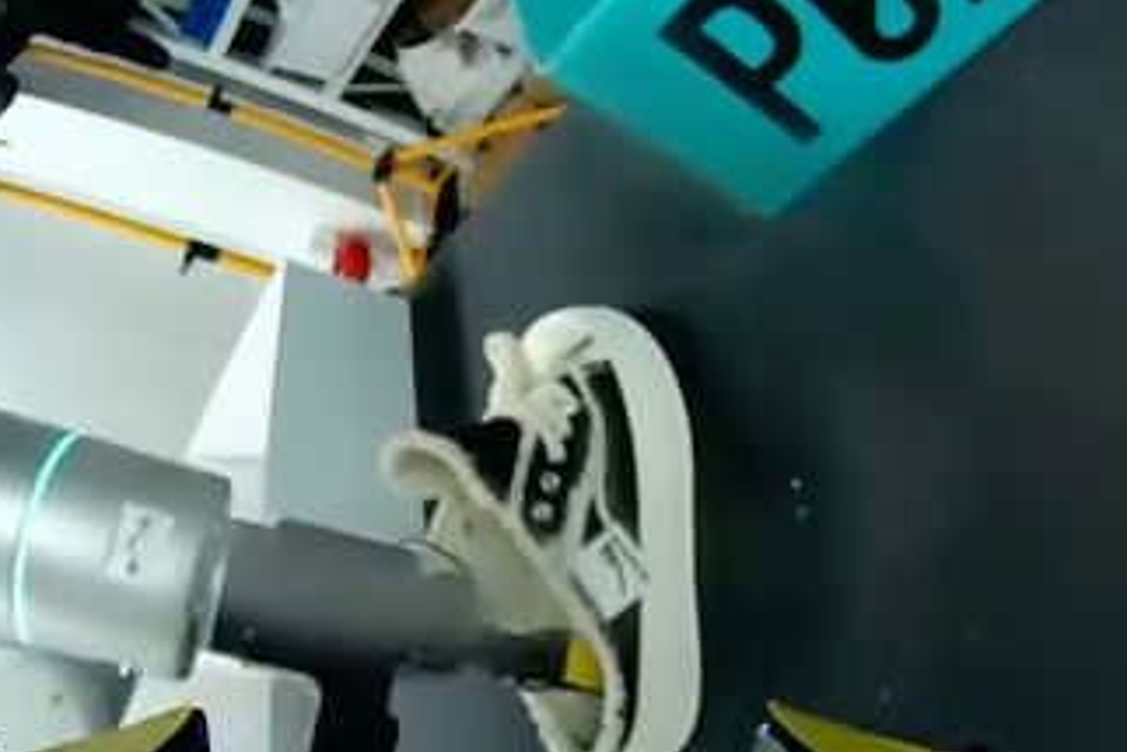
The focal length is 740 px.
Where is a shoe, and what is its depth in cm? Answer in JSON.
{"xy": [565, 491], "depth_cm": 35.0}
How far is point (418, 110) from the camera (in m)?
2.584
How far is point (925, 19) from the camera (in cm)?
24.4
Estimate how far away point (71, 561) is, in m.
0.254
